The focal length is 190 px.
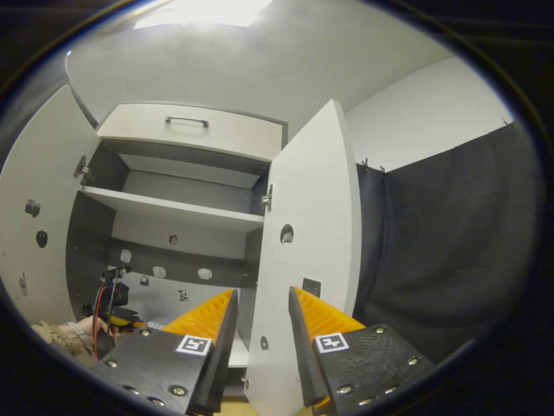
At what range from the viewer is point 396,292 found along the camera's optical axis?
773mm

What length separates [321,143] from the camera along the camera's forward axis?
23.3 cm

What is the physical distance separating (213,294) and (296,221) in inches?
19.17

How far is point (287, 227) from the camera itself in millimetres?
281

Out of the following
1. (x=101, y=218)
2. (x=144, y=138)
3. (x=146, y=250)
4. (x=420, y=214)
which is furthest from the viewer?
(x=420, y=214)

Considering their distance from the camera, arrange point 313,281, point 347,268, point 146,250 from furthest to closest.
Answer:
point 146,250, point 313,281, point 347,268

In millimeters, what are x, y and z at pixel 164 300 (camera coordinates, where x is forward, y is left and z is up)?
(473, 372, -354)

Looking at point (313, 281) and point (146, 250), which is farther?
point (146, 250)

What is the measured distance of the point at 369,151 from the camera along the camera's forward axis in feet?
4.564

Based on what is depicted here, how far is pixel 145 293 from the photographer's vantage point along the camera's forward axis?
1.485ft

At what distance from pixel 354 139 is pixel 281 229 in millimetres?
1692

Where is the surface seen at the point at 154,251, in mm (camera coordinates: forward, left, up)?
(510, 408, -165)

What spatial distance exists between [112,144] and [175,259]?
0.454 metres

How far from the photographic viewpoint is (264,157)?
16.35 inches

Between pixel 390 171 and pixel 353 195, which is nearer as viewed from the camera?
pixel 353 195

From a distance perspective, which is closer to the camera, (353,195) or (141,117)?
(353,195)

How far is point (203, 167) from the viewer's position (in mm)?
487

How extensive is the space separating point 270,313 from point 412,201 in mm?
1048

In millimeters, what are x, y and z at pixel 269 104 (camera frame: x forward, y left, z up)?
(1710, 53, 1247)

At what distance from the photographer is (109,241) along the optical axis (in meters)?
0.437

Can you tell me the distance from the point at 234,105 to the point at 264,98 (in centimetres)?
33.3

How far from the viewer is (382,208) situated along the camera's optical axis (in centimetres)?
102.7

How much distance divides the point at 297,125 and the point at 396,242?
6.073ft
